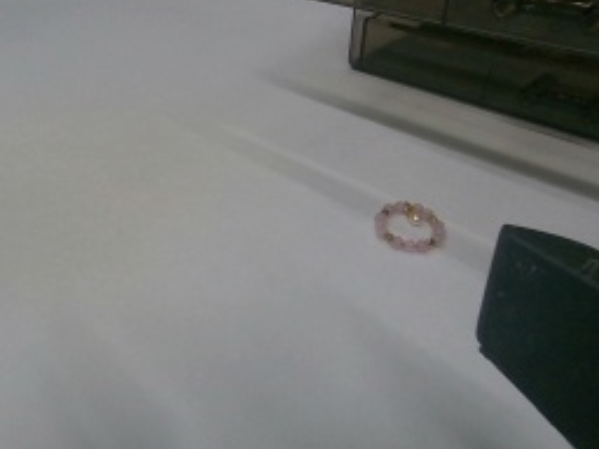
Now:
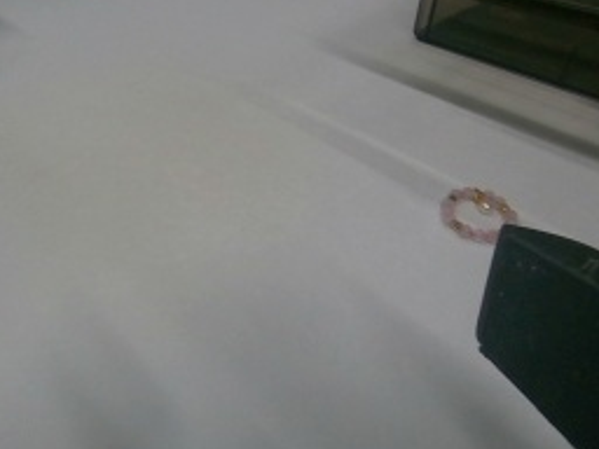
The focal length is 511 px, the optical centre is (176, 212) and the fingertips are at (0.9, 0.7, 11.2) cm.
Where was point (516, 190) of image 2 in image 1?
[443, 202]
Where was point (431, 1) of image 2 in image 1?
[361, 33]
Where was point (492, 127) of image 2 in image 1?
[421, 146]
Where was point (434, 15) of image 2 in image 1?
[364, 46]
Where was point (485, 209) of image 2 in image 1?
[415, 221]
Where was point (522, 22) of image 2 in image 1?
[447, 50]
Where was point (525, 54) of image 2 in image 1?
[449, 79]
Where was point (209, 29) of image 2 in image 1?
[154, 65]
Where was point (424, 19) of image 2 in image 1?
[357, 50]
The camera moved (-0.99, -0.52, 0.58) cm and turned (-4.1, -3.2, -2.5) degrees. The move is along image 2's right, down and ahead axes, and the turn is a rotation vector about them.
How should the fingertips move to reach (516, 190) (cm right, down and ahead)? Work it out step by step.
In image 1: (443, 202)
Lens distortion: small
Without the rotation = (443, 202) rotated by (4.1, 3.2, 2.5) degrees = (482, 177)
Disparity in x = 482 - 516 = -34 px
Pixels from centre = 482 - 176 = 306 px
Depth = (focal length * move right - pixels from centre * move ahead) / disparity = (511 * (-0.99) - 306 * 0.58) / (-34) = (-505.89 - 177.48) / (-34) = -683.37 / (-34) = 20.1 cm
Right of the camera = (x - centre x) * depth / focal length = (516 - 176) * 20.1 / 511 = 13.4 cm
Down from the camera = (y - centre y) * depth / focal length = (190 - 212) * 20.1 / 511 = -0.9 cm
Offset = (right, down, depth) - fingertips = (13.4, -0.9, 20.1) - (0.9, 0.7, 11.2) = (12.5, -1.6, 8.9) cm
Would closing now pinch that exact spot? no
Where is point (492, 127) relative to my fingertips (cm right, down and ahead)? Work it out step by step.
In image 1: (421, 146)
Lens distortion: small
Without the rotation = (421, 146) rotated by (4.1, 3.2, 2.5) degrees = (464, 118)
Disparity in x = 464 - 492 = -28 px
Pixels from centre = 464 - 176 = 288 px
Depth = (focal length * move right - pixels from centre * move ahead) / disparity = (511 * (-0.99) - 288 * 0.58) / (-28) = (-505.89 - 167.04) / (-28) = -672.93 / (-28) = 24.0 cm
Right of the camera ≈ 15.0 cm
Down from the camera ≈ -4.0 cm
Offset = (right, down, depth) - fingertips = (15.0, -4.0, 24.0) - (0.9, 0.7, 11.2) = (14.1, -4.7, 12.8) cm
Would closing now pinch that exact spot? no
